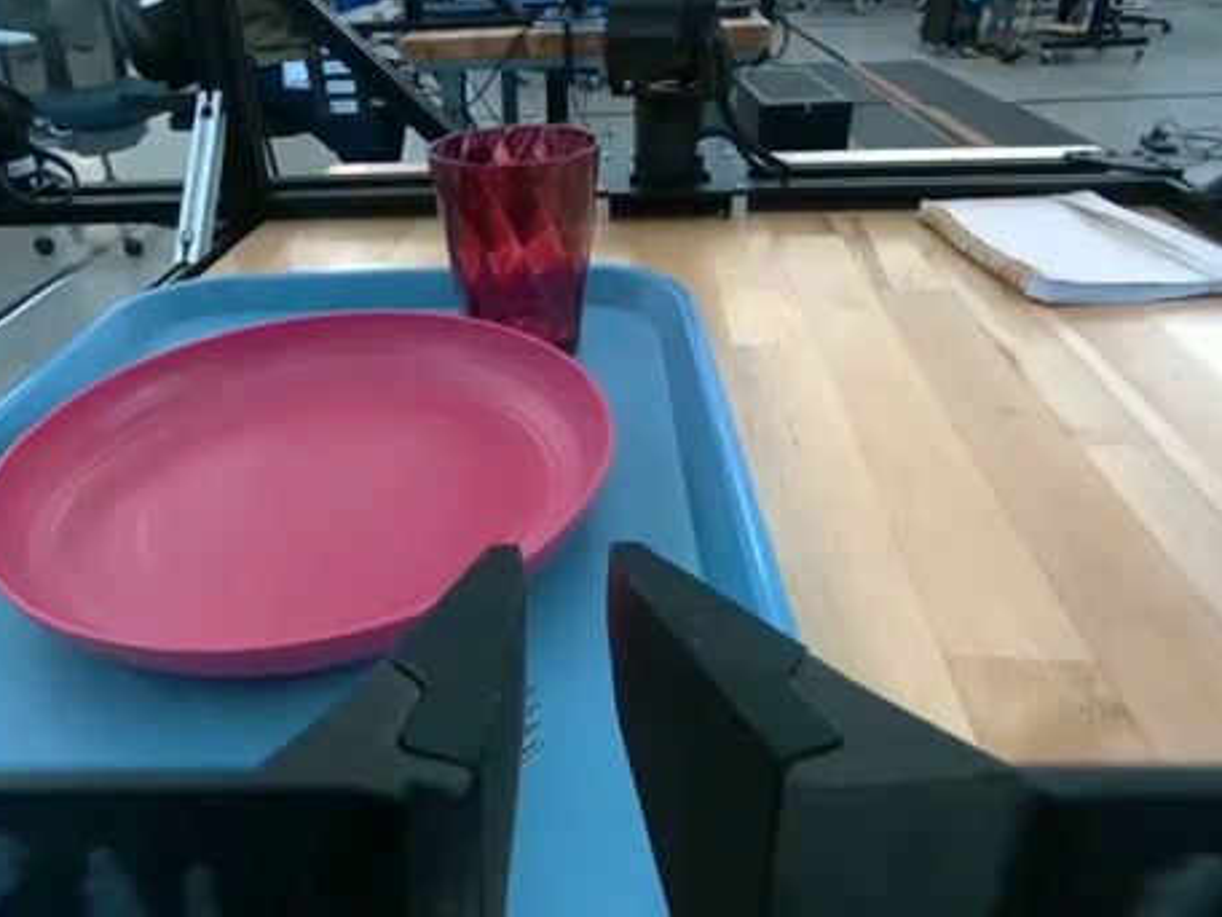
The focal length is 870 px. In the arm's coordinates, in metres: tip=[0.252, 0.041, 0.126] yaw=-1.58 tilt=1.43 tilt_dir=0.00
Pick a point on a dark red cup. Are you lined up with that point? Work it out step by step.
Dark red cup: at (515, 221)
Going straight down, the gripper lands: below the picture
Offset right in the picture ≈ -0.009 m
Offset up in the picture ≈ 0.332 m
Picture right, in the arm's axes = (cos(yaw), sin(yaw)) = (cos(-1.58), sin(-1.58)) = (-0.009, -1.000)
Picture up, in the arm's axes = (-sin(yaw), cos(yaw)) = (1.000, -0.009)
Move = offset right · picture right + offset up · picture up = -0.009 · (-0.009, -1.000) + 0.332 · (1.000, -0.009) = (0.332, 0.006) m
New position = tip + move = (0.252, 0.041) + (0.332, 0.006) = (0.584, 0.047) m
Distance to move = √(0.332² + 0.006²) = 0.332 m
Lined up (within 0.02 m)? 0.332 ≥ 0.02, so no
